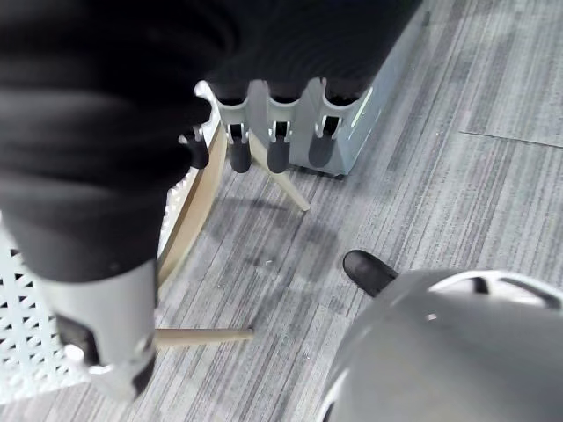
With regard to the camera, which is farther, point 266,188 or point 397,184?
point 266,188

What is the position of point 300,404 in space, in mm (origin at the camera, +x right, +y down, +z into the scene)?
(47, 337, 522)

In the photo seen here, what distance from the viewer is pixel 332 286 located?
22.39 inches

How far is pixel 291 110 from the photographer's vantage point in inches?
5.98

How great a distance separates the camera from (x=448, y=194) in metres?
0.544

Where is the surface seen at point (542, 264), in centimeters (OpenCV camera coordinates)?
(44.3, 6.2, 45.6)

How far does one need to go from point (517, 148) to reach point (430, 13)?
431 millimetres

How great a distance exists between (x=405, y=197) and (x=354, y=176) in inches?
4.66

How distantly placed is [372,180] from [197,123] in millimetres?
600

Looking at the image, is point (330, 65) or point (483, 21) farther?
point (483, 21)

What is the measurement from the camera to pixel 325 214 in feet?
2.045

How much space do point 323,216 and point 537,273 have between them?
1.244ft

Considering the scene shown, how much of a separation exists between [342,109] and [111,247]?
0.382 ft

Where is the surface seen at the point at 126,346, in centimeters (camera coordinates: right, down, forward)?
(-3.6, 2.9, 6.7)

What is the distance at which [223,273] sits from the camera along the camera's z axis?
0.664 metres

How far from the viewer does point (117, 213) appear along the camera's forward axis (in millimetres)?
52

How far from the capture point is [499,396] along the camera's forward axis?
0.128 m

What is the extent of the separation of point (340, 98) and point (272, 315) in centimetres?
53.3

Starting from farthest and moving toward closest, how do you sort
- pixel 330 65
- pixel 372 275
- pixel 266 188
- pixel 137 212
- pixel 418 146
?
pixel 266 188
pixel 418 146
pixel 372 275
pixel 330 65
pixel 137 212

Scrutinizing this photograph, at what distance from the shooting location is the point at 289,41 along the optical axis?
6.8 cm

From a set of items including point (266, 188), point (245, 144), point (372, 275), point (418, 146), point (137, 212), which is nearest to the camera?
point (137, 212)

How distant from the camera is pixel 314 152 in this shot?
0.179m

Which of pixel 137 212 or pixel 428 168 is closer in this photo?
pixel 137 212
